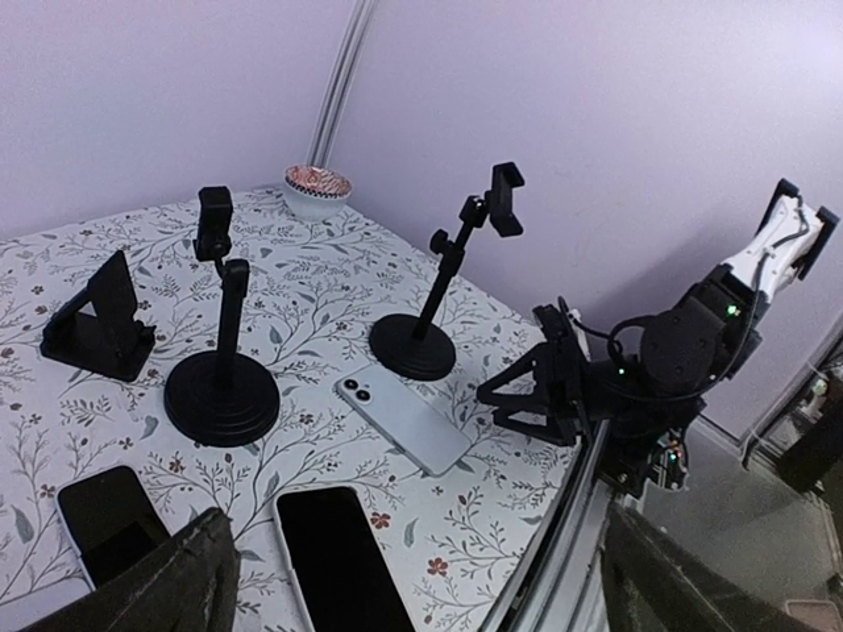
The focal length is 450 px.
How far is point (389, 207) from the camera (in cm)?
88.6
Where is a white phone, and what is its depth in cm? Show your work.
Position in the image: (428, 440)
Edge pixels: (353, 374), (455, 462)
Size in the image = sqrt((455 - 353)**2 + (462 - 374)**2) = 135 px
True size ~ 14.5 cm
Depth = focal length * true size / size in the image = 450 * 14.5 / 135 = 48.3 cm
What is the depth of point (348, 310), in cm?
58.7
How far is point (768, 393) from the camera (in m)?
0.603
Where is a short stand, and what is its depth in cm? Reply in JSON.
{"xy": [109, 342], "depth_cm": 34.0}
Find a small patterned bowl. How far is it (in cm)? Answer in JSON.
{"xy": [311, 196], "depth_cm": 69.6}
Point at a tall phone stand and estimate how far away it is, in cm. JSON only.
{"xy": [220, 394], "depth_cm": 37.6}
